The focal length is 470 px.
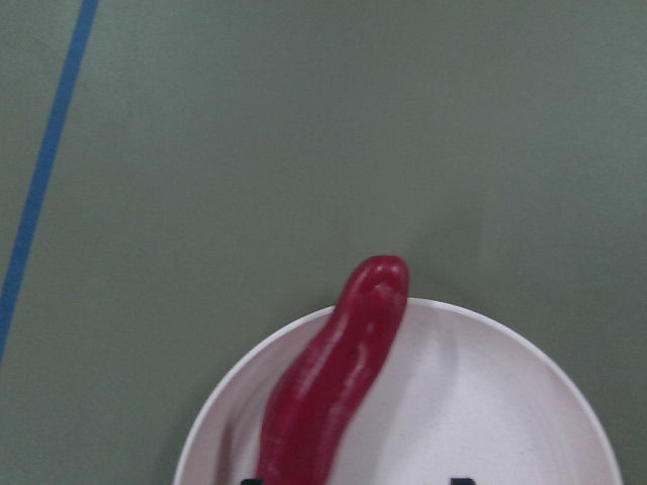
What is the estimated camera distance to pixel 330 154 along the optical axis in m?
0.250

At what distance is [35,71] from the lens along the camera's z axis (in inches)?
10.62

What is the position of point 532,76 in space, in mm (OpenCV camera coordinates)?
(110, -88, 246)

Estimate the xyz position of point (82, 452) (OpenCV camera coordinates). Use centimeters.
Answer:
(-12.6, 10.8, 24.4)

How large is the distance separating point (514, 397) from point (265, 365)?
0.117m

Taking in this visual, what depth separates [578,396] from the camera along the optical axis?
0.662 feet

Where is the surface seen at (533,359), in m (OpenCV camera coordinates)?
(0.093, 0.051, 0.208)

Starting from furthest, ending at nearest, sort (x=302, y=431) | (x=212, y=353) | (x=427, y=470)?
(x=212, y=353) → (x=427, y=470) → (x=302, y=431)

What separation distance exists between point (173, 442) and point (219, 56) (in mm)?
208

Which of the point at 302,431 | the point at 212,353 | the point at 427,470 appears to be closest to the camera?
the point at 302,431

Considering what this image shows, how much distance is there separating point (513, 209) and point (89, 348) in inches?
9.17

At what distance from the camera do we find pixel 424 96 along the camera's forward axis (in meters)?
0.249

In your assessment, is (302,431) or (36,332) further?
(36,332)

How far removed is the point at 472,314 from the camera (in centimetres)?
20.9

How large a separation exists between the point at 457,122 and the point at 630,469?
18.8 cm

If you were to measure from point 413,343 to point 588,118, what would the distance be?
0.147 meters

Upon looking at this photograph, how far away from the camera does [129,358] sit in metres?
0.247

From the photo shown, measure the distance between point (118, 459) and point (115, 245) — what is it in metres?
0.112

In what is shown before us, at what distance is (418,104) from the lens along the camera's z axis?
249mm

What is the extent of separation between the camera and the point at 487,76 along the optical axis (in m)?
0.248

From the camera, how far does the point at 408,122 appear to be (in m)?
0.248

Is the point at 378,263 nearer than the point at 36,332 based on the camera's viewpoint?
Yes
